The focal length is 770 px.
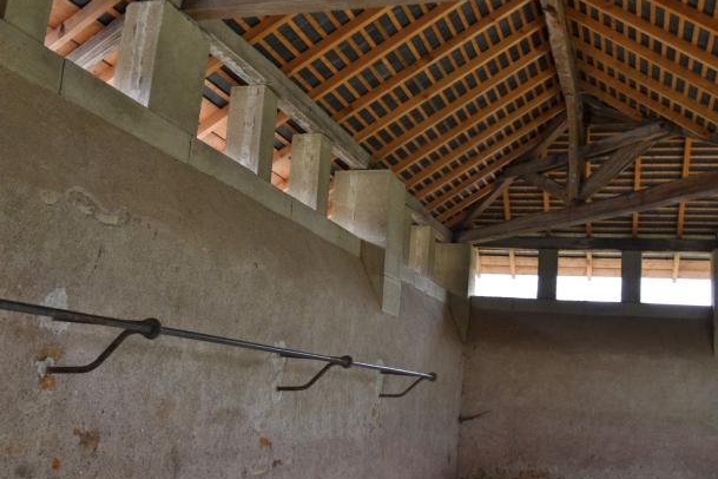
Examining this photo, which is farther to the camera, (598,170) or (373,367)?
(598,170)

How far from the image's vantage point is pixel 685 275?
12.1 metres

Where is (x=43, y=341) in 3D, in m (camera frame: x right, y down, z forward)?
(-1.53, 0.49, 3.69)

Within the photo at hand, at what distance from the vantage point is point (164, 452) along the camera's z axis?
4.60 meters

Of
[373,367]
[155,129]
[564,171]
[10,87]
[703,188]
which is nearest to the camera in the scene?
[10,87]

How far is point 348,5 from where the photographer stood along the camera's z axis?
490cm

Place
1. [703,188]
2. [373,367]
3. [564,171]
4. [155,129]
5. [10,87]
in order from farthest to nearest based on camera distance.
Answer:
[564,171] → [703,188] → [373,367] → [155,129] → [10,87]

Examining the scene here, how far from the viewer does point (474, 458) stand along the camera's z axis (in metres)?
11.4

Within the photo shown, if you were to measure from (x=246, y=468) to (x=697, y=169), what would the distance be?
25.2 feet

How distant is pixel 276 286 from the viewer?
236 inches

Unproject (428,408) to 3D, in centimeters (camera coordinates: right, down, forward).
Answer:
(90, 219, 996)

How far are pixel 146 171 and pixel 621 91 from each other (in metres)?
6.72

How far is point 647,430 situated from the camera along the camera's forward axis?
11026mm

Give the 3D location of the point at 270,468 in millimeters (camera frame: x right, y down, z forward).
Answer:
(-673, 1743, 5836)

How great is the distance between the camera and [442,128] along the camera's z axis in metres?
9.33

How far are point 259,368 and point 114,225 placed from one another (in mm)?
1874

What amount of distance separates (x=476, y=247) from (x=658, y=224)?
9.22 feet

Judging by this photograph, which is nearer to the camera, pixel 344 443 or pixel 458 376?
pixel 344 443

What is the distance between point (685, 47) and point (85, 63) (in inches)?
217

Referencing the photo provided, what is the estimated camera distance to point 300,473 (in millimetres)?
6302

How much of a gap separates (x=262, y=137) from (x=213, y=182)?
1.06 m

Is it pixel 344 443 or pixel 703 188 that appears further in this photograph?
pixel 703 188

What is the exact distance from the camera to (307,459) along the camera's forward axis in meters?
6.42
